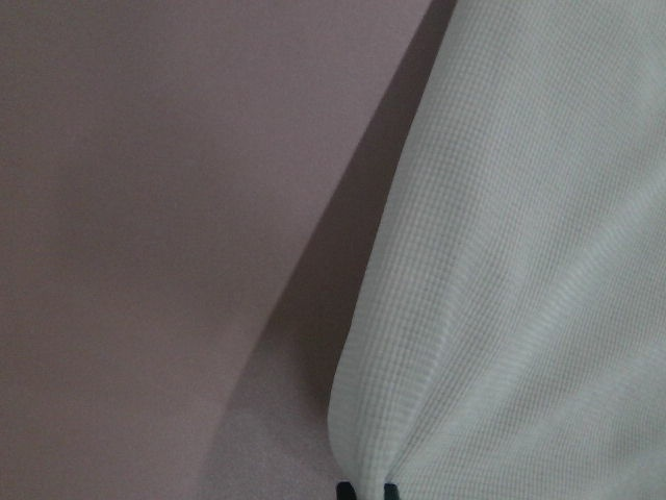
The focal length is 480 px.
The point at (x=350, y=168) lies at roughly 7.0 in from the camera.
The distance from the camera to the point at (x=258, y=275) is 6.7 in.
The vector from the point at (x=350, y=168) to the point at (x=161, y=38) has a length of 3.0 in.
The range from the camera to the point at (x=161, y=38) is 6.3 in.
Relative to the camera, the point at (x=146, y=326) sits at a depth of 6.4 in.
